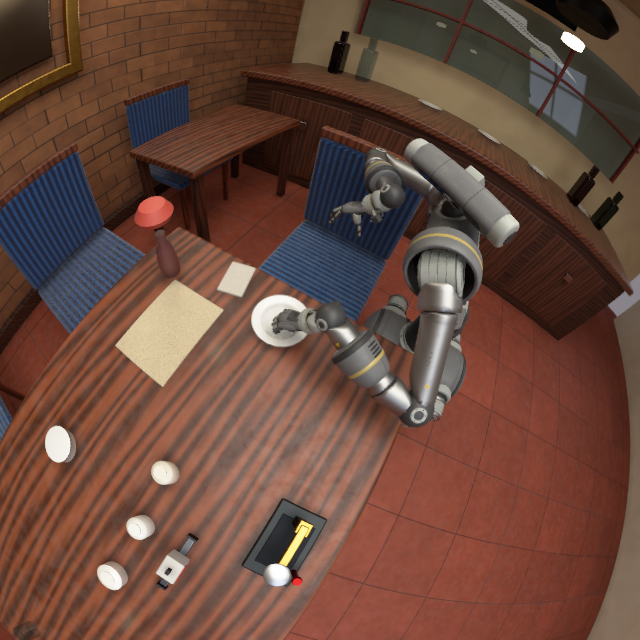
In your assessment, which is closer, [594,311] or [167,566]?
[167,566]

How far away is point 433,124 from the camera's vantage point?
1569 mm

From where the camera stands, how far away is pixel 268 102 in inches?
75.13

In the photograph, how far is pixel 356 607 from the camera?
91.8cm

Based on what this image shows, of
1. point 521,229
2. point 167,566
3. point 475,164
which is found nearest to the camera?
point 167,566

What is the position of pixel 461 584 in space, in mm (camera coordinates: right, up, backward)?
(880, -1645, -1013)

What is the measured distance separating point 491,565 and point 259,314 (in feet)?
6.965

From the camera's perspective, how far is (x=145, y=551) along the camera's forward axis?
0.434m

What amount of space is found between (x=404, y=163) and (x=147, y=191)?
1.675 metres

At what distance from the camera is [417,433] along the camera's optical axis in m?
1.514

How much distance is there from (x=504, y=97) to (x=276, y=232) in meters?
2.803

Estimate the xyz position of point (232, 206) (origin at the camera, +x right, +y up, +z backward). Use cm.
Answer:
(-75.1, 97.4, -218.5)

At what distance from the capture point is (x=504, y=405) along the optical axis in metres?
1.721

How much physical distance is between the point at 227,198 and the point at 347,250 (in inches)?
54.12

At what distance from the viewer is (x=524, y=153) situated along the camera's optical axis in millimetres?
2121

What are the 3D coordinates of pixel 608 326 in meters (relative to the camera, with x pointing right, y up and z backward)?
(4.680, -0.105, -2.795)

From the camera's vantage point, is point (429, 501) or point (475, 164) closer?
point (429, 501)

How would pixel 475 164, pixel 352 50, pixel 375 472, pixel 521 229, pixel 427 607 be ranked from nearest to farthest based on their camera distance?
pixel 375 472
pixel 427 607
pixel 475 164
pixel 521 229
pixel 352 50

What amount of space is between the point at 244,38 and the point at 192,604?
3694 millimetres

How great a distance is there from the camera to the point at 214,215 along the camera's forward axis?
6.867 ft

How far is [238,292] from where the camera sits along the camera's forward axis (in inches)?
33.97

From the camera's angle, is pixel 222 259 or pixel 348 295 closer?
pixel 222 259

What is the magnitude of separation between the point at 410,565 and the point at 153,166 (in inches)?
124.46
